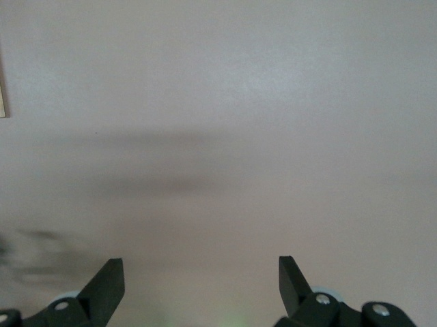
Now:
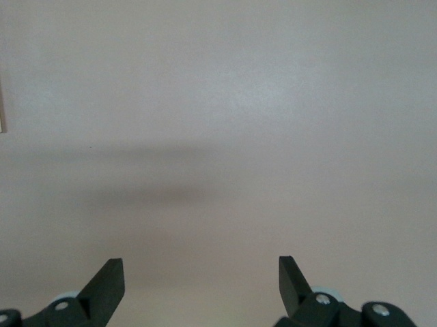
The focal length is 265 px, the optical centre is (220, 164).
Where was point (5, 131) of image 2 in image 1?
[8, 115]
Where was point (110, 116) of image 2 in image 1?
[116, 100]
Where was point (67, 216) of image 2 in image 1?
[74, 204]
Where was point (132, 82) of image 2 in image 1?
[139, 64]
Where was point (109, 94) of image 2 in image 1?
[115, 76]
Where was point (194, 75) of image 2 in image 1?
[204, 56]
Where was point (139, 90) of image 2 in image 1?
[146, 72]
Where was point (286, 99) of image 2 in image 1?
[302, 83]
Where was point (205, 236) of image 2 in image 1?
[214, 226]
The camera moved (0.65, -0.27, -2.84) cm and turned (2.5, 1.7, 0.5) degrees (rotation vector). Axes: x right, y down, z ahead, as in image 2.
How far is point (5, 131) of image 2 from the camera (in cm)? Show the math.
In image 1: (8, 115)
Lens distortion: small
With the camera's turn undone = (8, 115) rotated by (-2.5, -1.7, -0.5) degrees = (-4, 128)
Shift in x = -4 - 5 = -9 px, too small to triangulate
Depth by eye ~ 56.5 cm
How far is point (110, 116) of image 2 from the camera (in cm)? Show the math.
In image 1: (116, 100)
Lens distortion: small
With the camera's turn undone = (116, 100) rotated by (-2.5, -1.7, -0.5) degrees = (107, 112)
Shift in y = 112 - 116 = -4 px, too small to triangulate
Depth by eye ~ 56.7 cm
